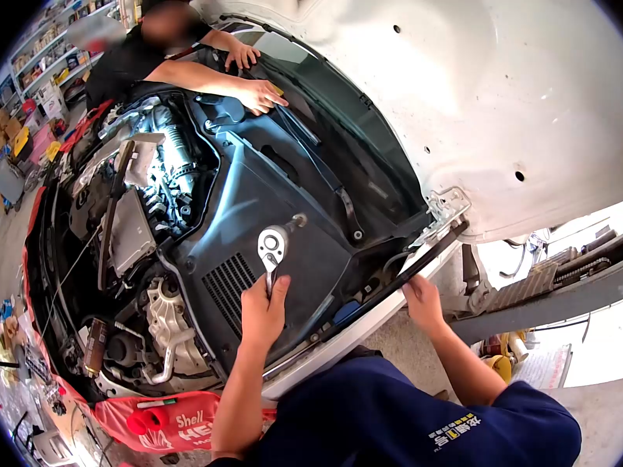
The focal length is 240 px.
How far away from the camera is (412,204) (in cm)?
68.8

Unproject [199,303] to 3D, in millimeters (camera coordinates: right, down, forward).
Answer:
(-270, 164, 510)

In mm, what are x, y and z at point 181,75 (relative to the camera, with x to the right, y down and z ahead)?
(-438, -536, 586)

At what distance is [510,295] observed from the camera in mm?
1108

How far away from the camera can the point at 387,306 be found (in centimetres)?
66.9

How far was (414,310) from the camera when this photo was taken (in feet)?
1.290

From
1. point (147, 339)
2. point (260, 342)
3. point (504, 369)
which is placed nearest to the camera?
point (260, 342)

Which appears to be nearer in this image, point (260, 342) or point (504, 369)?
point (260, 342)

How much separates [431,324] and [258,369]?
310 millimetres

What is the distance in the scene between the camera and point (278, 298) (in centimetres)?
33.6

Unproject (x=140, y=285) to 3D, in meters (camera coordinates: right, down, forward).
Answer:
(-0.465, 0.133, 0.517)

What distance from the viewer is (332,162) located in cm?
117.6

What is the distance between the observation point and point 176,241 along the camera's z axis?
53.4 centimetres

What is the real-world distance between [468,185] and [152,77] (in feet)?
3.265

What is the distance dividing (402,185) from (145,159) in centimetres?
77.0

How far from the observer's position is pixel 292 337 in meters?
0.518

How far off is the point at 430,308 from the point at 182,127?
970mm

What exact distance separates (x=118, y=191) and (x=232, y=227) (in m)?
0.377

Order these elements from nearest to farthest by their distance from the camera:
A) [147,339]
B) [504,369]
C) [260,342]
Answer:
[260,342]
[147,339]
[504,369]

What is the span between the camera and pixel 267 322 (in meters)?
0.319

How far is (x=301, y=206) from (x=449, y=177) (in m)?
0.357

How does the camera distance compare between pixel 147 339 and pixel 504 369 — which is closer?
pixel 147 339
